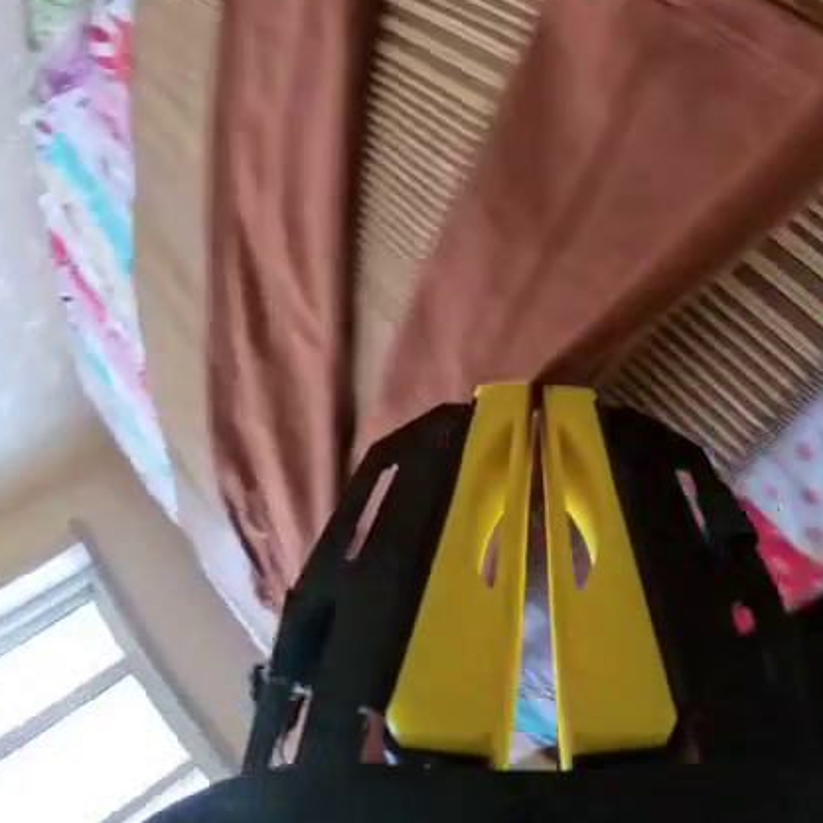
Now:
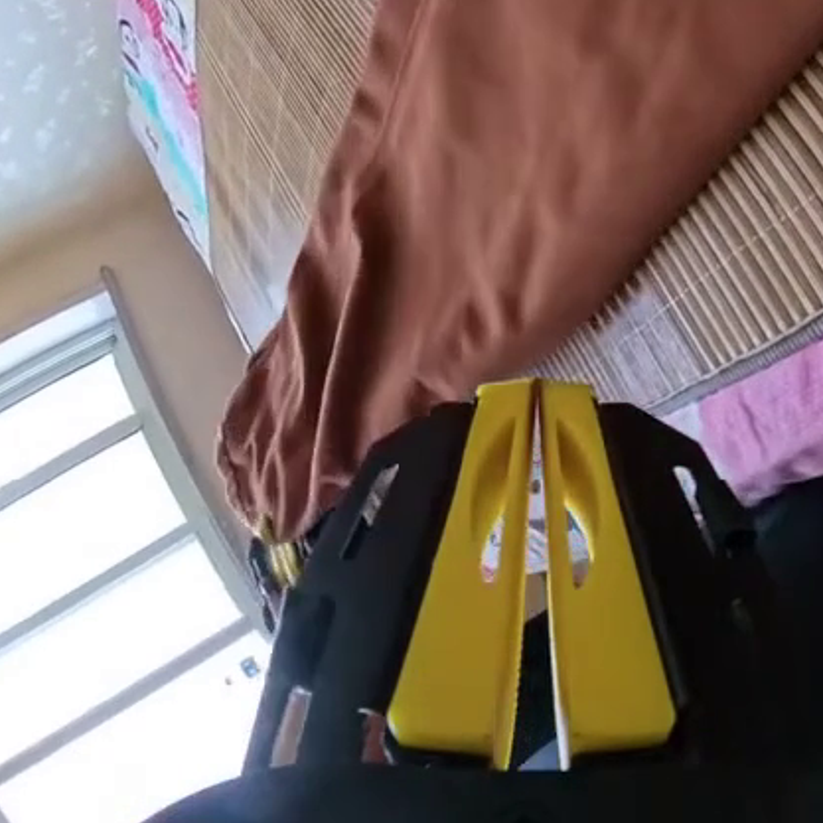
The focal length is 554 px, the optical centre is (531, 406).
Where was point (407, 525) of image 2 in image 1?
on the gripper
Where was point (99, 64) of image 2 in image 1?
[47, 332]
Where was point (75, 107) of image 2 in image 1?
[32, 376]
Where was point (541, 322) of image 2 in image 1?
hidden
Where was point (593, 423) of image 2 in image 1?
on the gripper
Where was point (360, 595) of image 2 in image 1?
on the gripper
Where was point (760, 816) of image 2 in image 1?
on the gripper
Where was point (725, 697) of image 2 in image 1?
on the gripper
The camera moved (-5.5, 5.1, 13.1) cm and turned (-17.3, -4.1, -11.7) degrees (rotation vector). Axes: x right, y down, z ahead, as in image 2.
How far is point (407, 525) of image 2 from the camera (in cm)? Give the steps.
Match in image 1: it moves with the camera, so can't triangulate
Estimated depth: about 8.3 cm
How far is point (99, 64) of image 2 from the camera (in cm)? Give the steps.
Match in image 1: (47, 332)
Lens distortion: too large to triangulate
Estimated depth: about 90.7 cm
